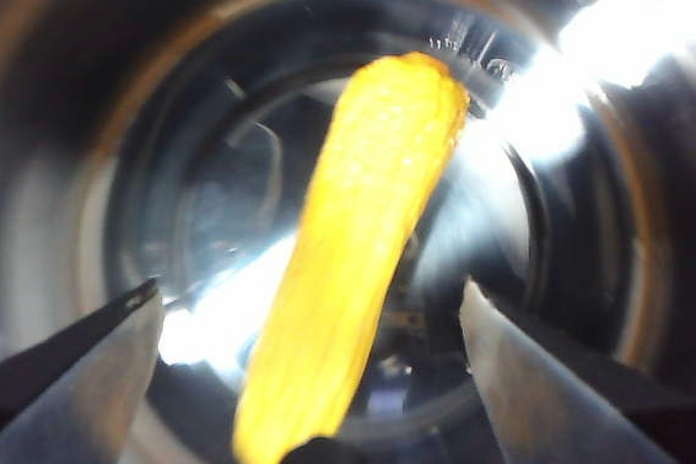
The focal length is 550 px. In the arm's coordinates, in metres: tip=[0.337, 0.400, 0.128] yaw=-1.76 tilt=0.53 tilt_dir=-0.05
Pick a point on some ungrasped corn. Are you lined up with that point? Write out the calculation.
Ungrasped corn: at (357, 251)
Spot straight below the gripper: (317, 292)
Offset right in the picture ~ 0.010 m
Offset up in the picture ~ 0.010 m
Picture right, in the arm's axes = (cos(yaw), sin(yaw)) = (cos(-1.76), sin(-1.76)) = (-0.188, -0.982)
Picture up, in the arm's axes = (-sin(yaw), cos(yaw)) = (0.982, -0.188)
Move = offset right * picture right + offset up * picture up = 0.010 * (-0.188, -0.982) + 0.010 * (0.982, -0.188) = (0.008, -0.012) m
Target = tip + move = (0.337, 0.400) + (0.008, -0.012) = (0.345, 0.388) m
Length of the move = sqrt(0.008**2 + (-0.012)**2) = 0.014 m
Lined up (within 0.02 m)? 0.014 < 0.02, so yes
